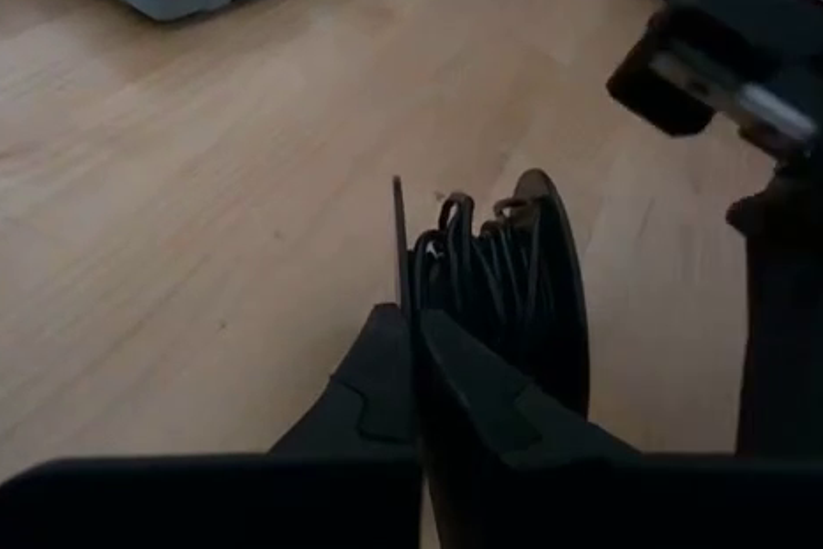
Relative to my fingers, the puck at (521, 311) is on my right.
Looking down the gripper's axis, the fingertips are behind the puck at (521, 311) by 1.4 centimetres.
